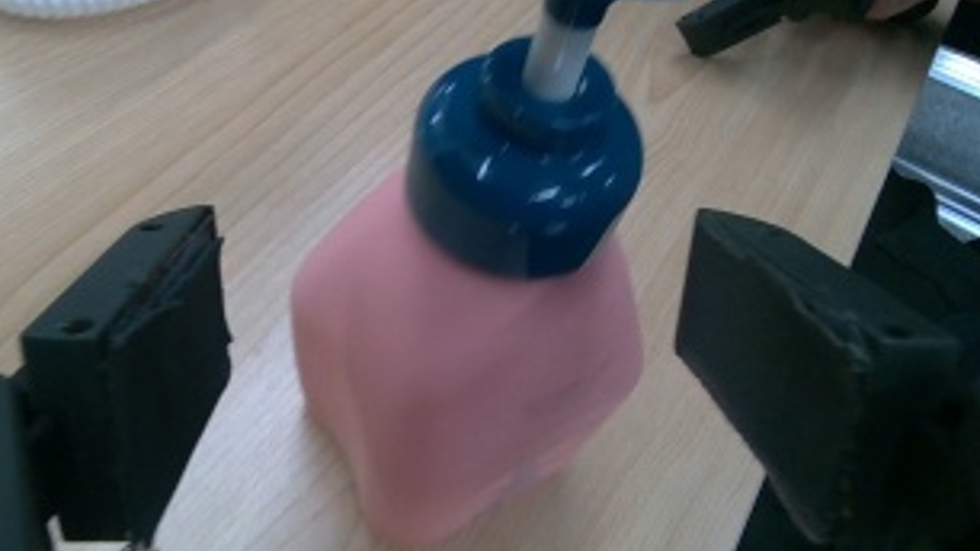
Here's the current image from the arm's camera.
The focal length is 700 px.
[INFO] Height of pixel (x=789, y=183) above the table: 0.0 centimetres
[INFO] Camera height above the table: 20.7 centimetres
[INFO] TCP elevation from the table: 11.5 centimetres
